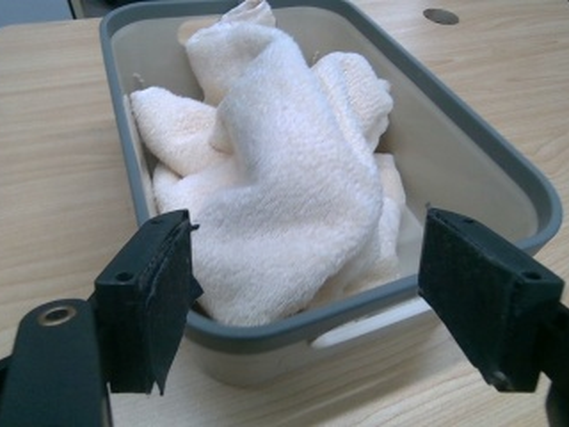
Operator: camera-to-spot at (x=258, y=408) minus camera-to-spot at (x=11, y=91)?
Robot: roughly -141 mm
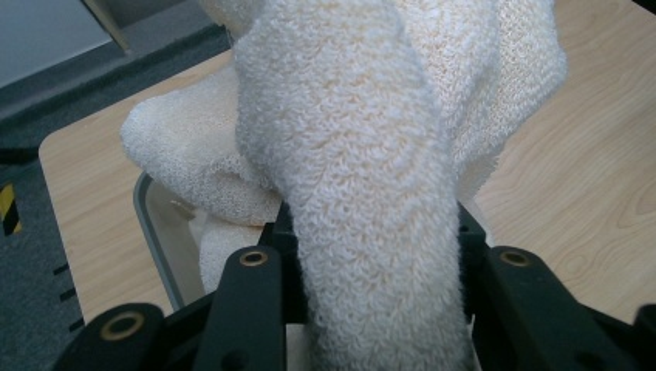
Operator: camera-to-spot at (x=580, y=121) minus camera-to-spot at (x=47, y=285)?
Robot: roughly -539 mm
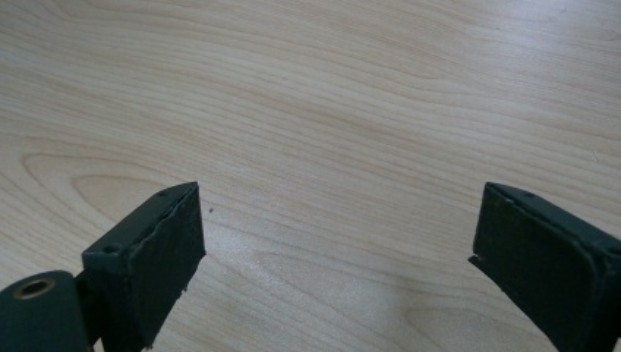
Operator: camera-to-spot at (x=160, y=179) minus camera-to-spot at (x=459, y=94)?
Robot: roughly -36 mm
